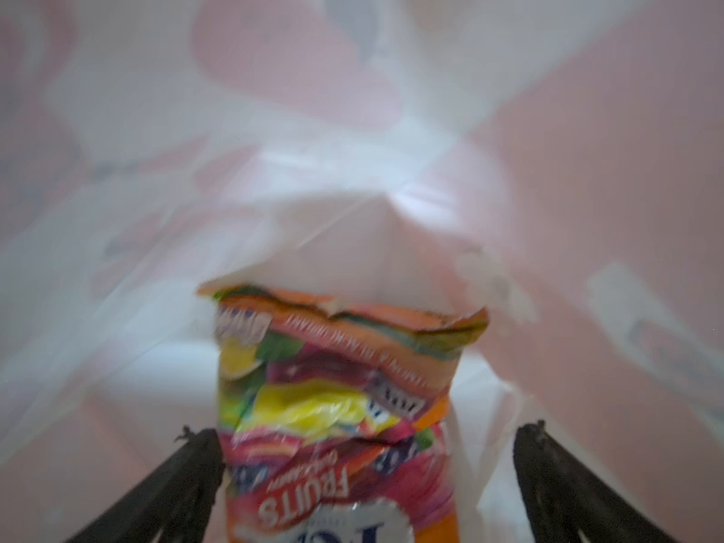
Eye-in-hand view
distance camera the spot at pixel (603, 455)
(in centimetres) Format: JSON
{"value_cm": 18.8}

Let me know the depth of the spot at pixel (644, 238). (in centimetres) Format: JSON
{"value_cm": 21.0}

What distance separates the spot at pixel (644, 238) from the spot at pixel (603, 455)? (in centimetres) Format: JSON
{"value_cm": 14.1}

